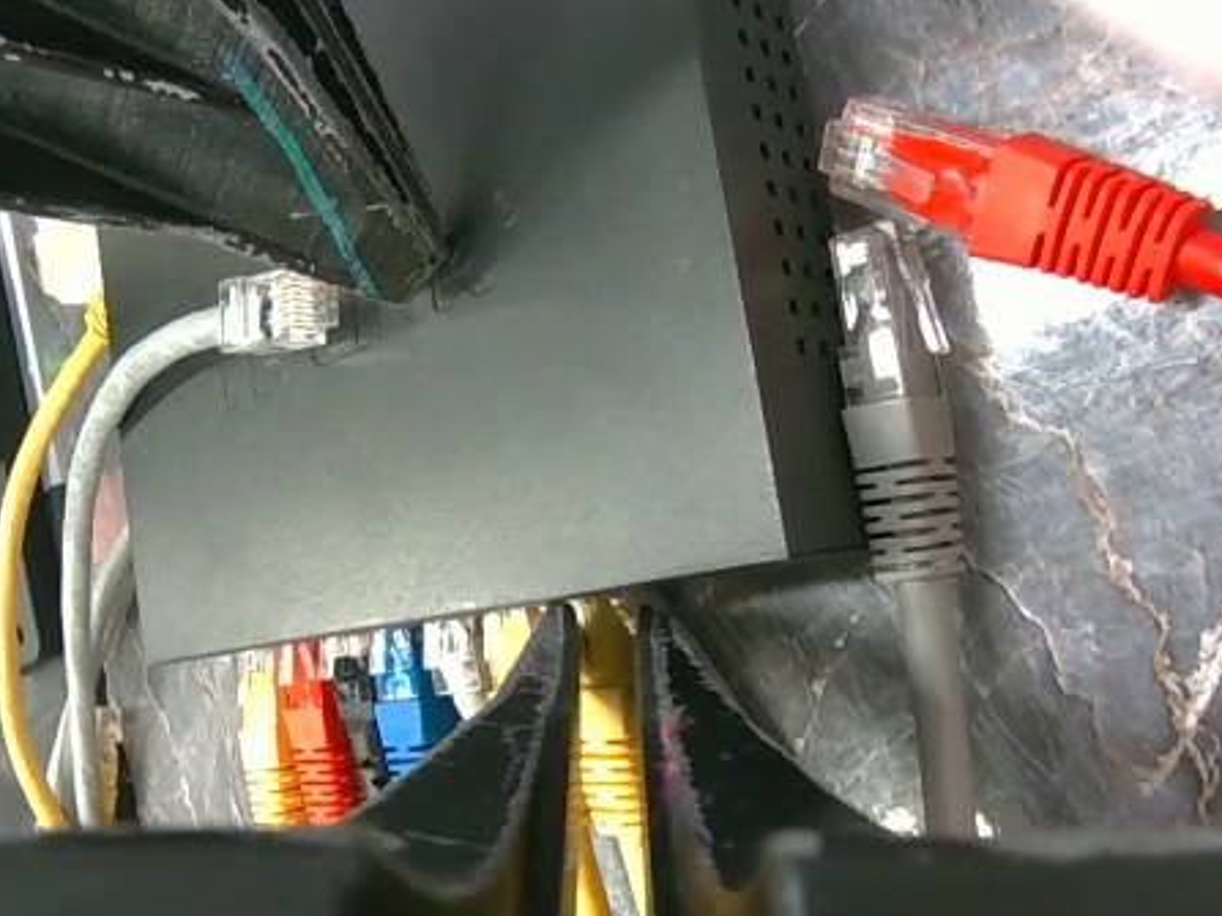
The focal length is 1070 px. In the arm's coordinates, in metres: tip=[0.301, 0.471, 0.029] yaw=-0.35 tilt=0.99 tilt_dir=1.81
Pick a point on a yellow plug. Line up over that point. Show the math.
Yellow plug: at (613, 736)
Where the gripper would land: (626, 622)
Offset right in the picture: about 0.000 m
Offset up in the picture: about -0.016 m
Picture right, in the arm's axes = (cos(yaw), sin(yaw)) = (cos(-0.35), sin(-0.35)) = (0.939, -0.343)
Picture up, in the arm's axes = (-sin(yaw), cos(yaw)) = (0.343, 0.939)
Move = offset right * picture right + offset up * picture up = 0.000 * (0.939, -0.343) + (-0.016) * (0.343, 0.939) = (-0.005, -0.015) m
Goal = tip + move = (0.301, 0.471) + (-0.005, -0.015) = (0.296, 0.456) m
Distance to move = sqrt((-0.005)^2 + (-0.015)^2) = 0.016 m
Lined up before moving (within 0.02 m)? 0.016 < 0.02, so yes
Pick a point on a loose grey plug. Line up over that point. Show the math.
Loose grey plug: at (889, 408)
Where the gripper would land: (626, 622)
Offset right in the picture: about 0.037 m
Offset up in the picture: about 0.030 m
Picture right, in the arm's axes = (cos(yaw), sin(yaw)) = (cos(-0.35), sin(-0.35)) = (0.939, -0.343)
Picture up, in the arm's axes = (-sin(yaw), cos(yaw)) = (0.343, 0.939)
Move = offset right * picture right + offset up * picture up = 0.037 * (0.939, -0.343) + 0.030 * (0.343, 0.939) = (0.045, 0.015) m
Goal = tip + move = (0.301, 0.471) + (0.045, 0.015) = (0.346, 0.486) m
Distance to move = sqrt(0.045^2 + 0.015^2) = 0.047 m
Lined up before moving (within 0.02 m)? 0.047 >= 0.02, so no
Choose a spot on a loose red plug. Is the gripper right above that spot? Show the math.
Loose red plug: at (985, 190)
Where the gripper would land: (626, 622)
Offset right in the picture: about 0.048 m
Offset up in the picture: about 0.055 m
Picture right, in the arm's axes = (cos(yaw), sin(yaw)) = (cos(-0.35), sin(-0.35)) = (0.939, -0.343)
Picture up, in the arm's axes = (-sin(yaw), cos(yaw)) = (0.343, 0.939)
Move = offset right * picture right + offset up * picture up = 0.048 * (0.939, -0.343) + 0.055 * (0.343, 0.939) = (0.064, 0.035) m
Goal = tip + move = (0.301, 0.471) + (0.064, 0.035) = (0.365, 0.506) m
Distance to move = sqrt(0.064^2 + 0.035^2) = 0.073 m
Lined up (within 0.02 m)? 0.073 >= 0.02, so no
